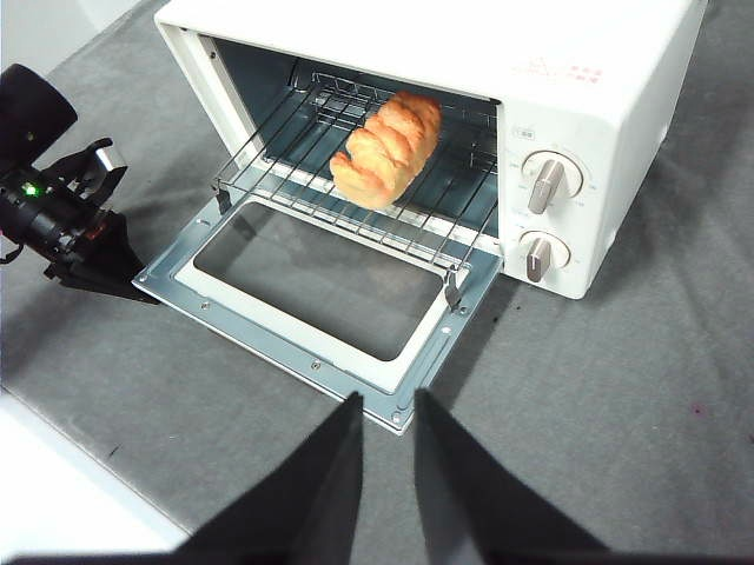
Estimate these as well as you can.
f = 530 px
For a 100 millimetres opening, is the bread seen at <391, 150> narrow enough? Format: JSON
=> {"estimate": true}
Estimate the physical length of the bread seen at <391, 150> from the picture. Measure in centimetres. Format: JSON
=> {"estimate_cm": 10.6}
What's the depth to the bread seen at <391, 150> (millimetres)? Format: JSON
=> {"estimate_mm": 406}
